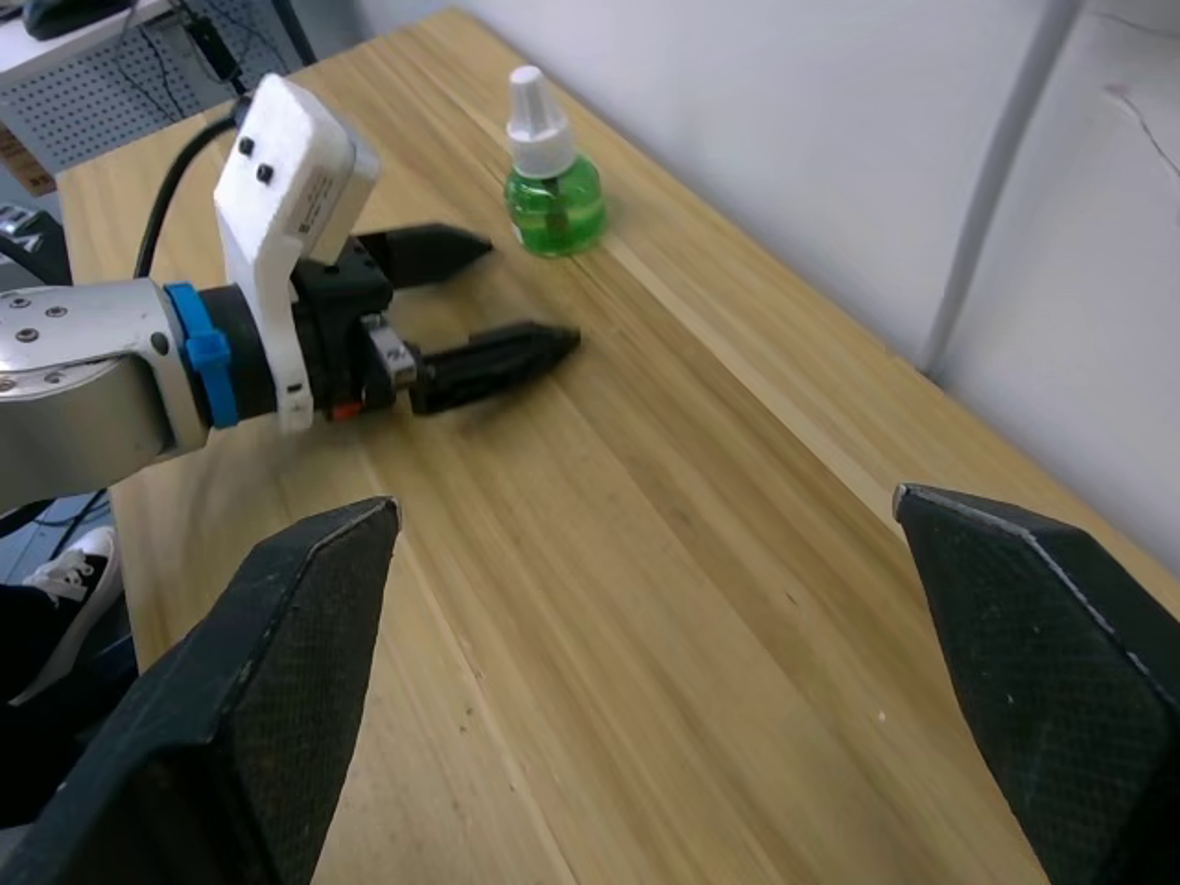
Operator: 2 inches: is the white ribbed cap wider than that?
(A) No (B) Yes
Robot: (A)
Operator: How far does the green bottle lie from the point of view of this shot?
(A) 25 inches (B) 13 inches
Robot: (B)
